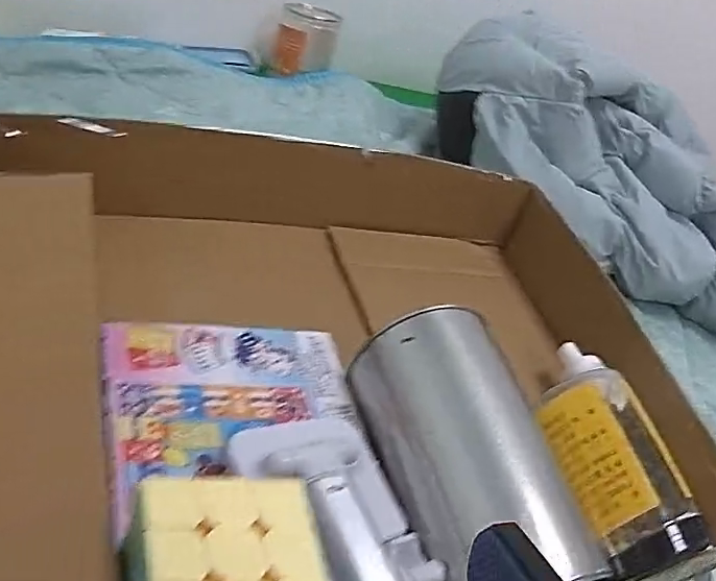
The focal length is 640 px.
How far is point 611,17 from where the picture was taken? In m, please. About 1.128 m
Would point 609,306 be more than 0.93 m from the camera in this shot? No
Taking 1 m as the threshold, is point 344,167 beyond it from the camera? No
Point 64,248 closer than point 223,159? Yes
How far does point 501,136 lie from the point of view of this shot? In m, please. About 0.646 m
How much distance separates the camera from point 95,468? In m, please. About 0.228 m
